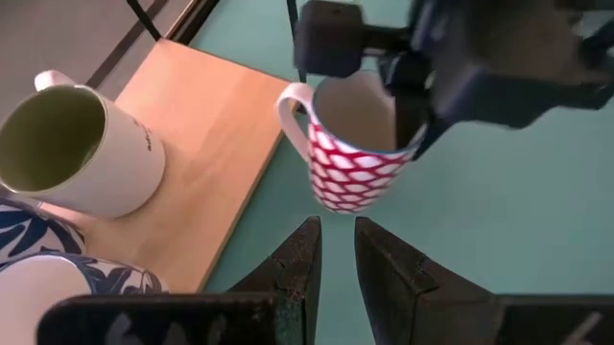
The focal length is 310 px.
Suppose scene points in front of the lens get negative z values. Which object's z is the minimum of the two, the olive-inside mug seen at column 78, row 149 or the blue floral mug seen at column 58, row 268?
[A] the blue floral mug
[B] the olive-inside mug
[B] the olive-inside mug
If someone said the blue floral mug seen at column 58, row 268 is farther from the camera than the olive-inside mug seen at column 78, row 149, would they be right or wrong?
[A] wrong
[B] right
[A] wrong
